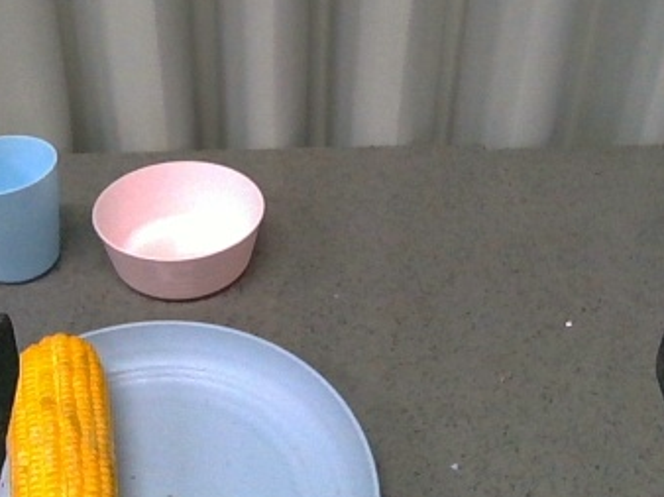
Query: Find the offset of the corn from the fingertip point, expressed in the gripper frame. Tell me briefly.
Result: Estimate: 9.7cm to the left, 22.9cm down and 16.0cm forward.
